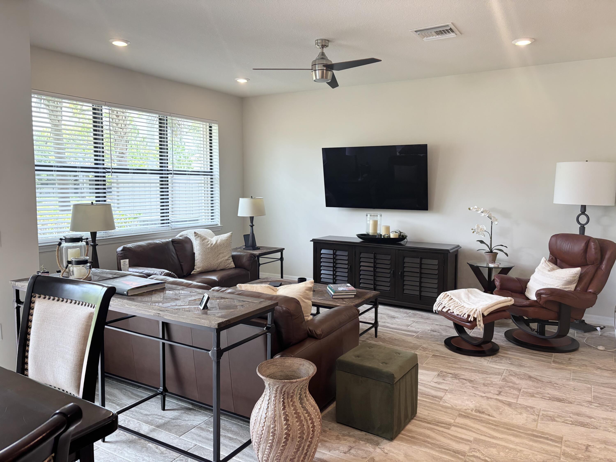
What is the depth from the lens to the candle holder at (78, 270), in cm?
310.1
